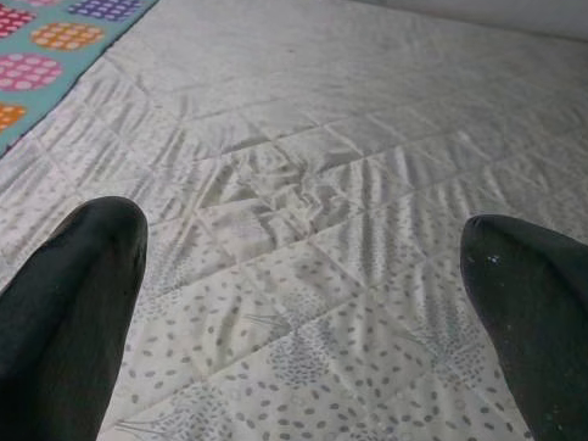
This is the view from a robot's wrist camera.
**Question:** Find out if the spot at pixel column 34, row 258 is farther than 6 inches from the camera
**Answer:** no

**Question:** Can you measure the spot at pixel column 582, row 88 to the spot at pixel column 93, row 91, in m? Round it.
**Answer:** 0.97 metres

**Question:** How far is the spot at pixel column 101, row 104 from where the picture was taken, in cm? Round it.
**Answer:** 71 centimetres

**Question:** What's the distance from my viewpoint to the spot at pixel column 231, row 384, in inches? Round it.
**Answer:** 16 inches

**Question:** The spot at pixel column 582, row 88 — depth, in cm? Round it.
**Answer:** 105 centimetres

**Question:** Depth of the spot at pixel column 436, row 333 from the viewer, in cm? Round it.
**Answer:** 49 centimetres

